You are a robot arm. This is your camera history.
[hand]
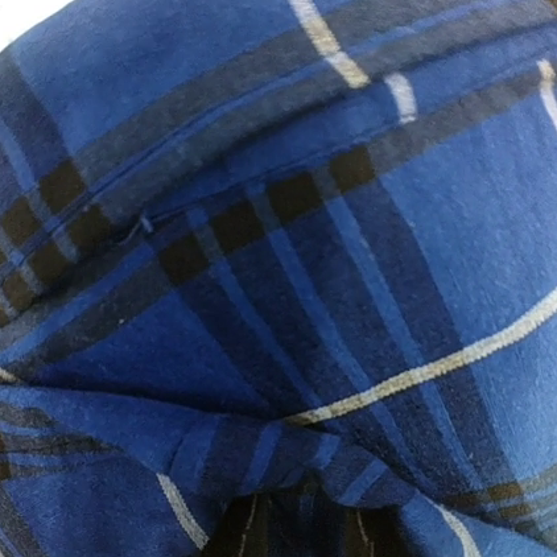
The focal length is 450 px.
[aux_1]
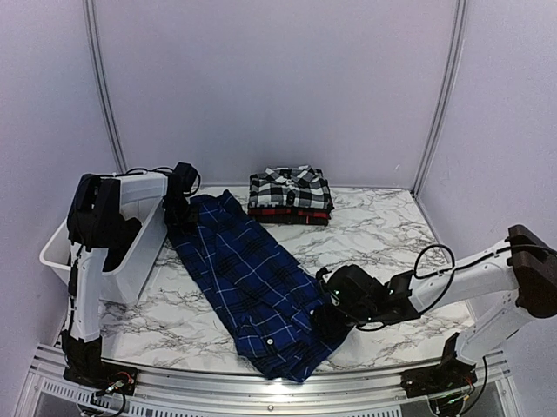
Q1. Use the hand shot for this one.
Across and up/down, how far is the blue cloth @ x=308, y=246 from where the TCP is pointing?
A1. Right by 0 millimeters / up by 57 millimeters

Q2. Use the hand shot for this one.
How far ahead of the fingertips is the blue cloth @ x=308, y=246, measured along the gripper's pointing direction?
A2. 13 millimeters

